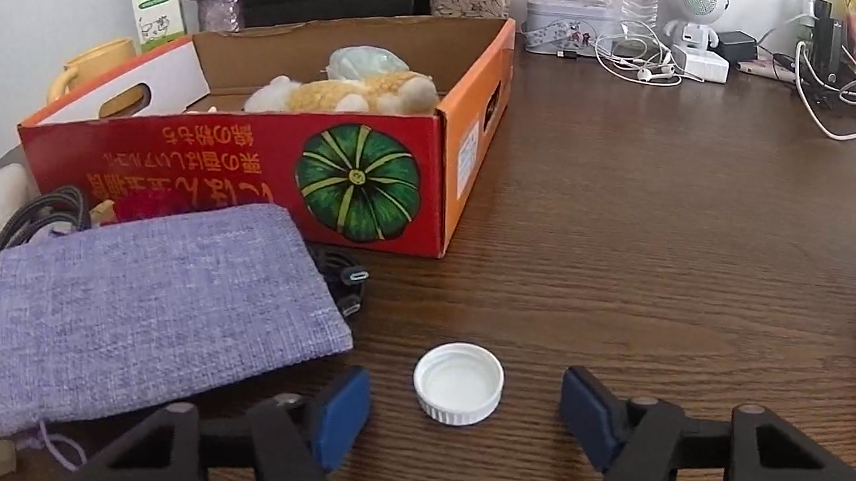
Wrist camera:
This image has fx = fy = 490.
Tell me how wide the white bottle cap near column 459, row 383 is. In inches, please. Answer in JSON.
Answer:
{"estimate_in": 1.2}
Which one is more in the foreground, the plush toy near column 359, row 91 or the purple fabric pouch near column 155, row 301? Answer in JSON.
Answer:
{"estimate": "purple fabric pouch"}
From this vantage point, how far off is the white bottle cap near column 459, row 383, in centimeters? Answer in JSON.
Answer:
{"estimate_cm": 16.2}
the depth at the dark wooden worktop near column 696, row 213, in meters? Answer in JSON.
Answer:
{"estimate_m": 0.262}
